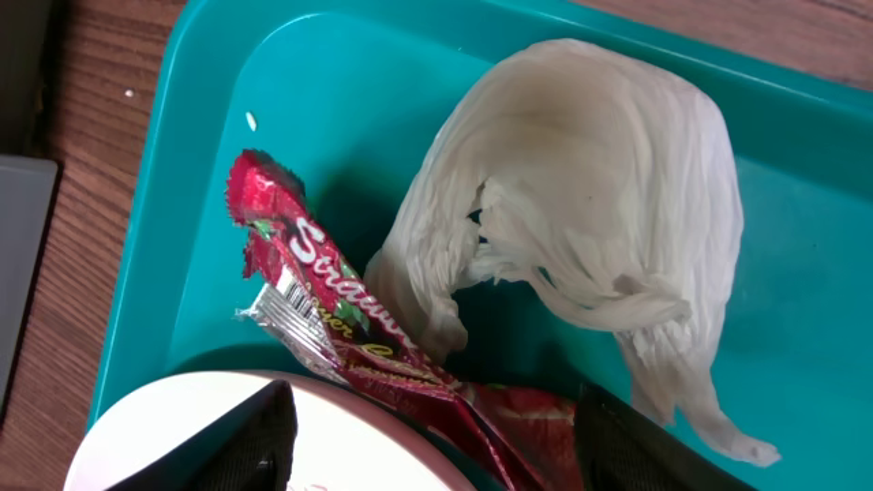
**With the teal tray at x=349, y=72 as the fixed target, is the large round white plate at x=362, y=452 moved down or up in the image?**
Up.

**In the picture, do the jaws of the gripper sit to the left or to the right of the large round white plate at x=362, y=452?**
Right.

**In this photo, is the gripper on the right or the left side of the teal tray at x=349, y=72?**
Right.

